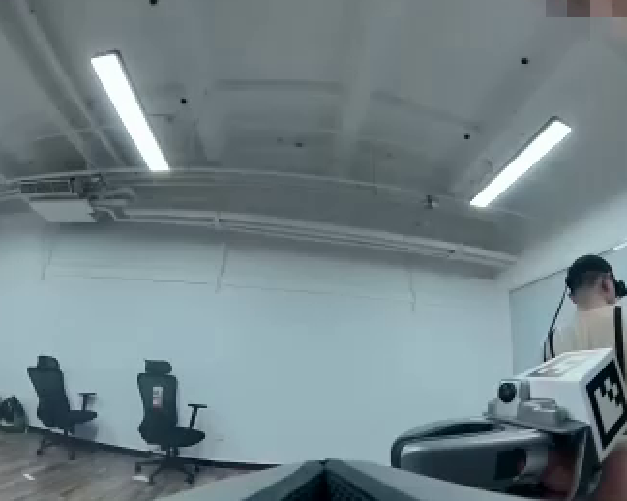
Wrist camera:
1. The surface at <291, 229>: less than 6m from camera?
yes
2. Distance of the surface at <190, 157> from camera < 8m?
yes
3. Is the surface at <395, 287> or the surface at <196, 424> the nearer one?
the surface at <196, 424>
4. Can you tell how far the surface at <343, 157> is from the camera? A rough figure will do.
3.5m
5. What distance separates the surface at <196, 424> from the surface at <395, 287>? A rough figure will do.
2.8m
